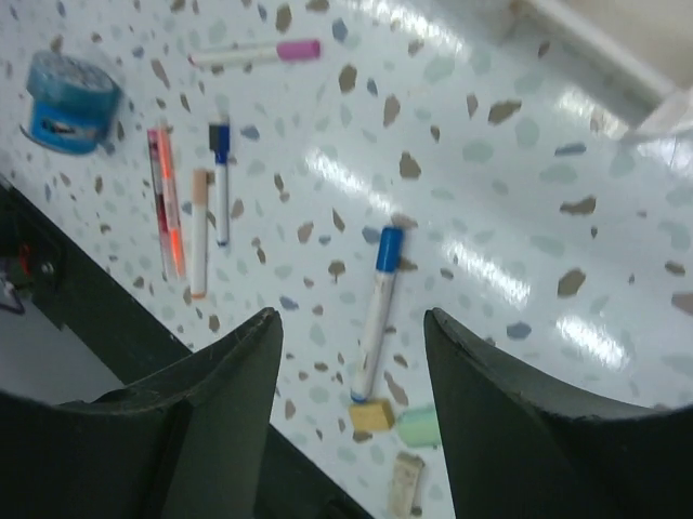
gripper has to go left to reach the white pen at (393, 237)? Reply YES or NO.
NO
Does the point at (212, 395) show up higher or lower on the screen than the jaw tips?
lower
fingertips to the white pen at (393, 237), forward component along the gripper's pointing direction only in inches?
4.9 inches
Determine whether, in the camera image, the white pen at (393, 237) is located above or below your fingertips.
above
